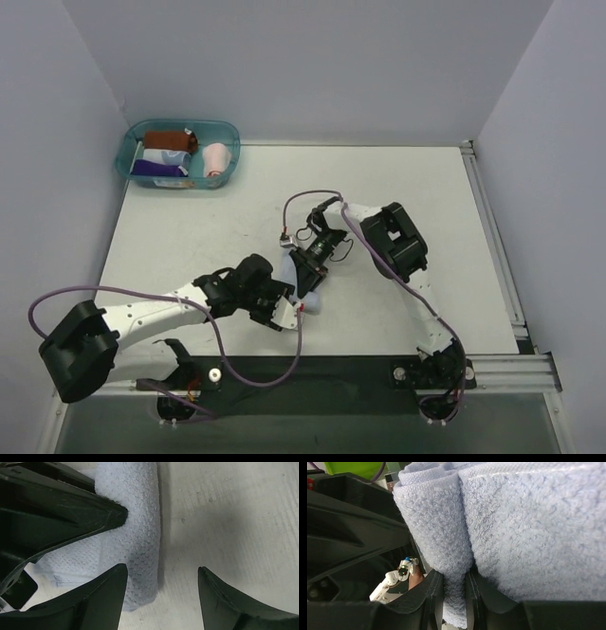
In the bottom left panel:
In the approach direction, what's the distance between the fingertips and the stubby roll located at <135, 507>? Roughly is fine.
4 centimeters
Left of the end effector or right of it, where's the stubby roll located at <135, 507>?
Left
